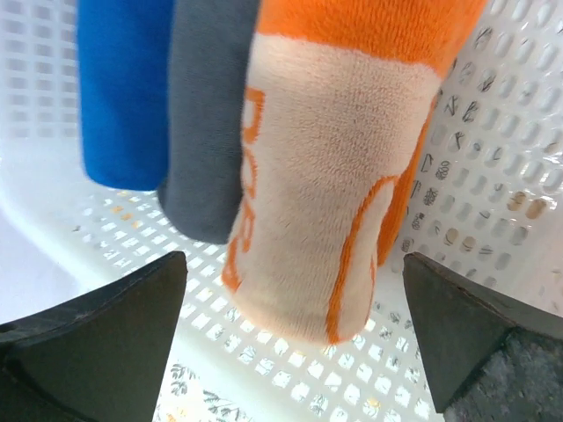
Query: Locate a blue roll with one point.
Result: (x=127, y=88)
Query: how far away is point (x=561, y=178) from the camera in this shot
[cm] Just the number.
Result: 17.4
Query: white basket visible?
Result: Yep
Query: Give a pixel on a dark grey roll, and its distance along the optical axis in cm.
Result: (x=206, y=114), 18.8 cm
Query: Point (x=112, y=258) — depth (cm)? Just the number.
Result: 22.9
Query: Do you have the orange-bordered towel in sight?
Result: Yep
